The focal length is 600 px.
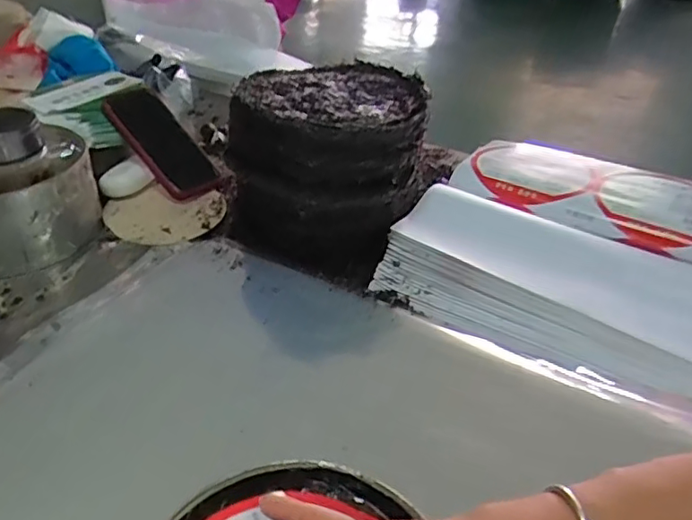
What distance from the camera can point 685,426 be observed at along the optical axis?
47.3 cm

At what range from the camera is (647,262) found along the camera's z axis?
618 millimetres

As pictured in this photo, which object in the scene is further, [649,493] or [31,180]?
[31,180]

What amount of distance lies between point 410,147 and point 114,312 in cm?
33.8

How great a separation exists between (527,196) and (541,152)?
10.4 cm

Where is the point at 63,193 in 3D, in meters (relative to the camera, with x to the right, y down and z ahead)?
(-0.306, -0.072, 0.643)

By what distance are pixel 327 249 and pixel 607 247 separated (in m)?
0.30

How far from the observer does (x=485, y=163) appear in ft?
2.48

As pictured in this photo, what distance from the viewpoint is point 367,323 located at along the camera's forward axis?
57.5 cm

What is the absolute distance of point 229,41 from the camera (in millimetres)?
1414

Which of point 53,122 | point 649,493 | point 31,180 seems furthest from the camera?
point 53,122

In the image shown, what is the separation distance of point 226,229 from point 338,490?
385mm

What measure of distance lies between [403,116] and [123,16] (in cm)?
113.6

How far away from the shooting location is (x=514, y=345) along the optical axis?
0.55m

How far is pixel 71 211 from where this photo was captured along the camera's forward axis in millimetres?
659

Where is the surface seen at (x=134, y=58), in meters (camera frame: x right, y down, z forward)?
(-0.386, -0.368, 1.089)

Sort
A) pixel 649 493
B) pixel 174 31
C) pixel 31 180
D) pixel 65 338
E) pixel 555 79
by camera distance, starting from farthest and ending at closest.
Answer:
pixel 555 79
pixel 174 31
pixel 31 180
pixel 65 338
pixel 649 493

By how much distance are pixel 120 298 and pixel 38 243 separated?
126mm

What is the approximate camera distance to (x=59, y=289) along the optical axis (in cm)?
61.6

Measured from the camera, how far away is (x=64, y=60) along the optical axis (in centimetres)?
98.2

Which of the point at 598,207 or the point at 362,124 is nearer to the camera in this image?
the point at 362,124

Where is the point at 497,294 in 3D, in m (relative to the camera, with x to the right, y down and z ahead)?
(0.149, 0.034, 0.585)

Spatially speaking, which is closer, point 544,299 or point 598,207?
point 544,299
